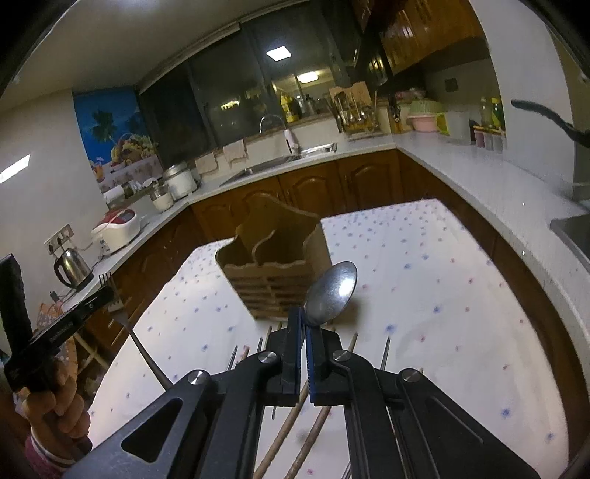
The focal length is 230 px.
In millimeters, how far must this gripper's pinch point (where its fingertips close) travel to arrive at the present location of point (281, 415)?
176

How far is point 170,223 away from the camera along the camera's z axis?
4.208 ft

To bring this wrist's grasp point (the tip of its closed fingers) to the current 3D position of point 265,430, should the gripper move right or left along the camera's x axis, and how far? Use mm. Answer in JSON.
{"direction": "left", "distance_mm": 41}

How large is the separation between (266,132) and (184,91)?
41.41 inches

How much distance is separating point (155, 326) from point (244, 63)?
6.763 ft

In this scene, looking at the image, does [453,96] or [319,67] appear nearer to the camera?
[453,96]

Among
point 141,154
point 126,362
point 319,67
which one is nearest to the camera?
point 126,362

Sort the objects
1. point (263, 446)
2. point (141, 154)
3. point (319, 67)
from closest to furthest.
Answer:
1. point (263, 446)
2. point (319, 67)
3. point (141, 154)

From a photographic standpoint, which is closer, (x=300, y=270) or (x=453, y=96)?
(x=300, y=270)

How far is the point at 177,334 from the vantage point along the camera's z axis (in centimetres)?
38.2

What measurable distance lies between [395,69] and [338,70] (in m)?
0.455

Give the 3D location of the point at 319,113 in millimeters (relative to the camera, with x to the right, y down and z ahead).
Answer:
(152, -1073, 1504)

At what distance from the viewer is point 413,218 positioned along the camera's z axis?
0.468 m

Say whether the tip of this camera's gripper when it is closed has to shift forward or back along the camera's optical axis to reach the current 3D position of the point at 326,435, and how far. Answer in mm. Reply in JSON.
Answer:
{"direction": "forward", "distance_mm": 52}

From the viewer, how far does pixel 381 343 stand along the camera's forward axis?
0.845ft

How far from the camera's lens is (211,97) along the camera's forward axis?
160.2 cm

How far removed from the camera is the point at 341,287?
10.5cm

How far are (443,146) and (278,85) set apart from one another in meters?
1.423

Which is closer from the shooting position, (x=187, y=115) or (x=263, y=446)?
(x=263, y=446)

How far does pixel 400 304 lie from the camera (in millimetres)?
298

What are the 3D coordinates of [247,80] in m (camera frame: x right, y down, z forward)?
(-0.447, -1.481, 1.497)

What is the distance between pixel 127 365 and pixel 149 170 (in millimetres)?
2107

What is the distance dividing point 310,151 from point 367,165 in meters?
0.509

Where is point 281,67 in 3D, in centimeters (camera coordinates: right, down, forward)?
(-15.2, -153.5, 140.1)

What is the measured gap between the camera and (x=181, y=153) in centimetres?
192.1

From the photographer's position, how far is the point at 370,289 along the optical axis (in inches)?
13.58

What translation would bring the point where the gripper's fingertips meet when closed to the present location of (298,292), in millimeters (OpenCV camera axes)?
(-3, 14, 164)
